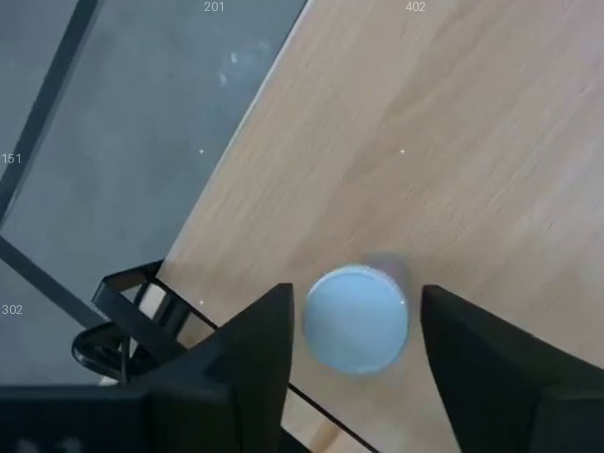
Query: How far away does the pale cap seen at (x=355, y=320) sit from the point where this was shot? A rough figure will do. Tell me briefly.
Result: Close to 96 mm.
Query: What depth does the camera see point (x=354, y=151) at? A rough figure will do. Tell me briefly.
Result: 156 mm from the camera.
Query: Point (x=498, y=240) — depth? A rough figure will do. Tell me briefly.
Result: Roughly 143 mm from the viewpoint.
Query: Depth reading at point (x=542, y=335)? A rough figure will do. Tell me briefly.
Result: 140 mm or so.
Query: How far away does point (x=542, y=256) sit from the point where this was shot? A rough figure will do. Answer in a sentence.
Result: I'd say 139 mm.
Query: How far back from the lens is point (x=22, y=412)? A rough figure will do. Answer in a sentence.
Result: It's about 36 mm away.
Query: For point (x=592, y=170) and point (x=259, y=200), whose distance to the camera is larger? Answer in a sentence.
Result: Point (x=259, y=200) is the more distant one.
